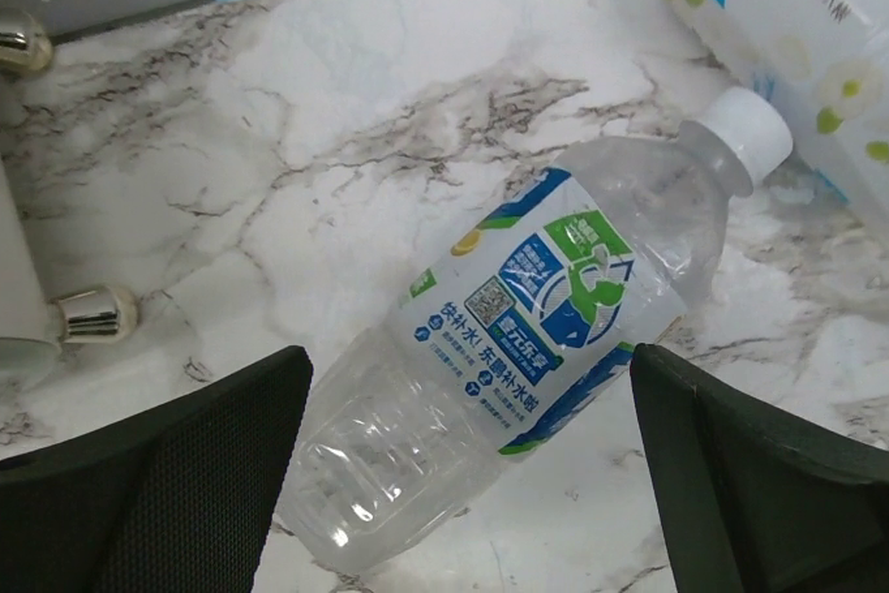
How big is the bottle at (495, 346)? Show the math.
Actual size ~ 19.9 cm
Endpoints: (292, 529), (766, 104)
Size in the image = sqrt((766 - 292)**2 + (529 - 104)**2) = 637 px
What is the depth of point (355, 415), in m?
0.173
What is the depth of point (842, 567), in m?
0.064
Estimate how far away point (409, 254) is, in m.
0.232
